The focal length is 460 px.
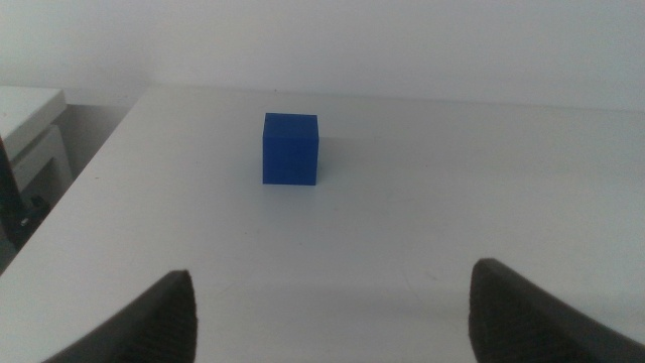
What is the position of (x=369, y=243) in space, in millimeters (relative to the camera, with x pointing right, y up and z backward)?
(39, -50, -373)

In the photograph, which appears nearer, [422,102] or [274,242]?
[274,242]

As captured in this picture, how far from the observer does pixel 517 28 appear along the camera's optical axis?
58.7 centimetres

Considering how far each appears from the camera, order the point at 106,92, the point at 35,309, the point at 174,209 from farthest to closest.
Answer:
the point at 106,92, the point at 174,209, the point at 35,309

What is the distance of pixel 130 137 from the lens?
49.9cm

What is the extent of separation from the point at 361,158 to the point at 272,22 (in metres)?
0.224

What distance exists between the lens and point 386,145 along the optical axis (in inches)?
20.52

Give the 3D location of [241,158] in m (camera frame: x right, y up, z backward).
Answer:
(-0.084, 0.024, -0.474)

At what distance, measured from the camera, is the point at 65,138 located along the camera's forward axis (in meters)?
0.667

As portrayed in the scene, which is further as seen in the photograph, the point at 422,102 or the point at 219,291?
the point at 422,102

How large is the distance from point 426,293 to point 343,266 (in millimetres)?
64

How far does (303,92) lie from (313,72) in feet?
0.108

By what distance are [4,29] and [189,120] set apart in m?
0.278

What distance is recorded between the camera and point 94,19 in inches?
22.69

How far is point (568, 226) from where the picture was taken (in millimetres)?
407

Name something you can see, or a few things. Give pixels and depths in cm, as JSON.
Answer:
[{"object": "blue cube", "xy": [290, 149], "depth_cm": 41.4}]

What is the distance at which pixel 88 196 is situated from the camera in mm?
402

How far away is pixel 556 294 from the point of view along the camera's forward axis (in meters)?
0.332
